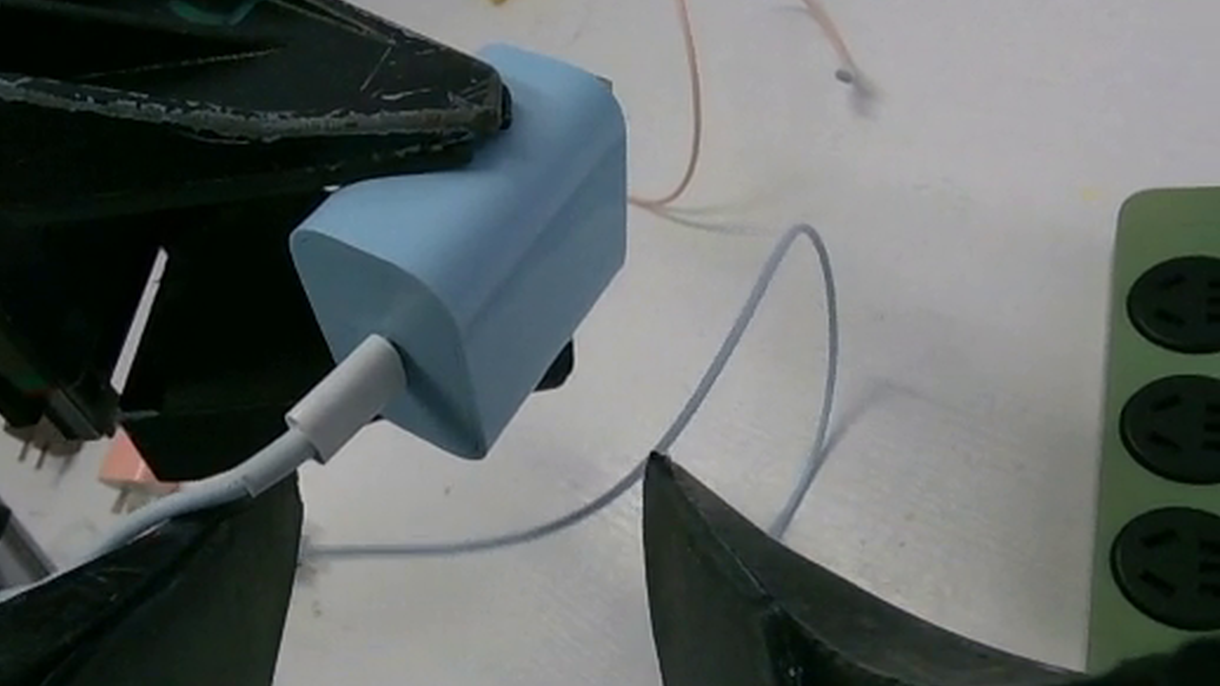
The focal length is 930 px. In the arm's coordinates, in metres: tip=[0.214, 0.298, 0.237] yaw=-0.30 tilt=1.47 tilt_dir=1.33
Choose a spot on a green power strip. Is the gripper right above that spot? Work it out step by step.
Green power strip: at (1164, 557)
Where the gripper would land: (465, 485)
Gap right in the image ≈ 0.118 m
Gap up in the image ≈ 0.037 m (measured parallel to the ground, though from here the point appears below the landing spot)
Image right, in the arm's axes = (cos(yaw), sin(yaw)) = (cos(-0.30), sin(-0.30)) = (0.955, -0.296)
Image up, in the arm's axes = (-sin(yaw), cos(yaw)) = (0.296, 0.955)
Move = gap right × image right + gap up × image up = 0.118 × (0.955, -0.296) + 0.037 × (0.296, 0.955) = (0.124, 0.000) m
Target = tip + move = (0.214, 0.298) + (0.124, 0.000) = (0.338, 0.298) m
Distance to move = √(0.124² + 0.000²) = 0.124 m
Lined up (within 0.02 m)? 0.124 ≥ 0.02, so no
